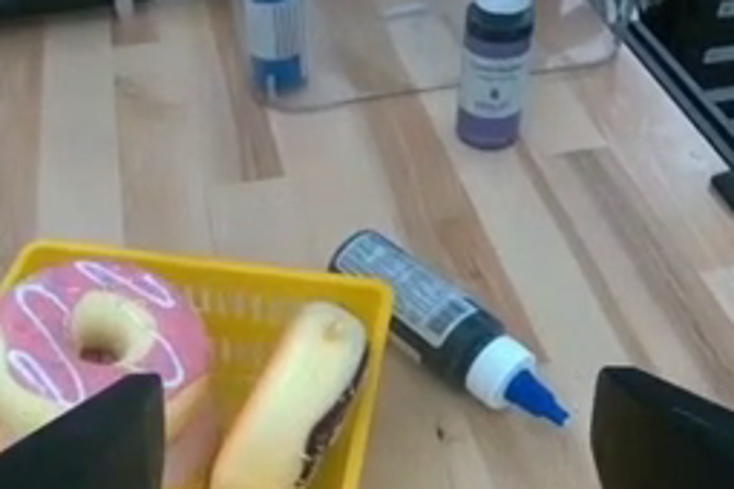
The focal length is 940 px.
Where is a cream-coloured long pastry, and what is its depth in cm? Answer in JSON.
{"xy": [286, 407], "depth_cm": 29.9}
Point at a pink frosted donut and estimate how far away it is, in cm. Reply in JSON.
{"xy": [99, 355], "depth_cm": 34.6}
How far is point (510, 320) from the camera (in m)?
0.42
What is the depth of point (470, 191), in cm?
49.2
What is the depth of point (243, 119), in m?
0.55
